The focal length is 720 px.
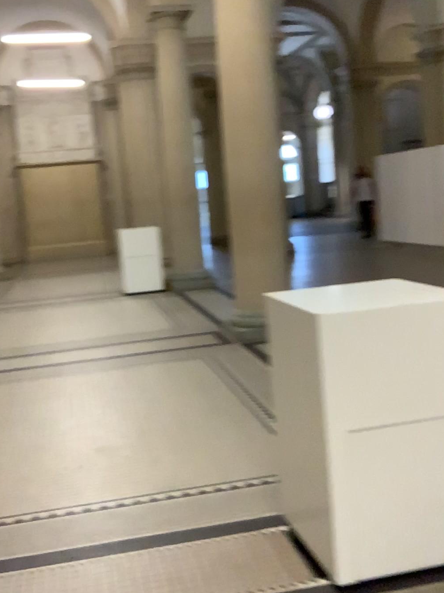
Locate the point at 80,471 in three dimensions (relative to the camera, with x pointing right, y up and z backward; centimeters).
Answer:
(-76, -94, -385)

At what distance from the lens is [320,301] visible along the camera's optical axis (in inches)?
104

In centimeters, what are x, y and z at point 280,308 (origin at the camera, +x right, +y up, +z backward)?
(22, -4, -275)

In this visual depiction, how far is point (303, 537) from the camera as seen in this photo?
9.28 feet

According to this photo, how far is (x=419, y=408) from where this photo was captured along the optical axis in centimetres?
258

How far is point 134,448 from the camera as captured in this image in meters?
4.14

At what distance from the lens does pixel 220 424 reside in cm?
445

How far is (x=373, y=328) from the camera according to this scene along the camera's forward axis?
2.48 m

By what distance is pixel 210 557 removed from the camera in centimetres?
287

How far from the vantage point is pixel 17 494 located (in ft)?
11.9

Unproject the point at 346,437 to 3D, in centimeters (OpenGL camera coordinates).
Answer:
(43, -49, -253)

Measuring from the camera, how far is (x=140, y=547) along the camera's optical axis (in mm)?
2984
